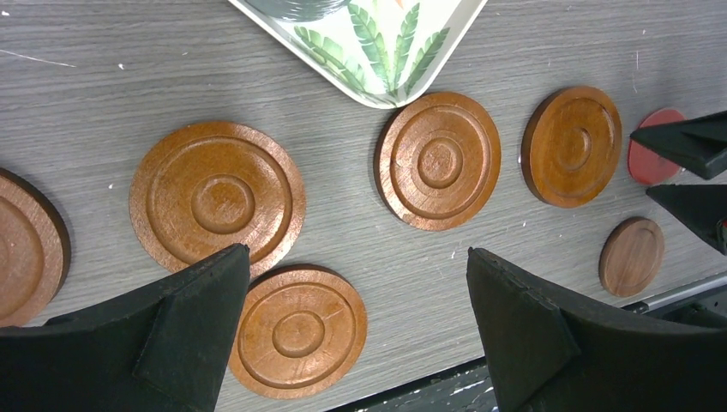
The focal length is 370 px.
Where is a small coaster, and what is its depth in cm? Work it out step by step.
Location: (571, 141)
Edge pixels: (571, 88), (571, 207)
Size in pixels = 207 - 88 = 119 px
Real size ≈ 10.7 cm
Distance from the camera = focal length · real size / size in pixels = 370 · 10.7 / 119 = 33.3 cm
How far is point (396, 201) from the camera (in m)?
0.28
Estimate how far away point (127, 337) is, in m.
0.07
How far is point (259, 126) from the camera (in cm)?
25.0
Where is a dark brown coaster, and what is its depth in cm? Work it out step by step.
Location: (33, 233)
Edge pixels: (35, 188), (35, 315)
Size in pixels = 315 - 188 = 127 px
Real size ≈ 7.7 cm
Distance from the camera = focal length · real size / size in pixels = 370 · 7.7 / 127 = 22.4 cm
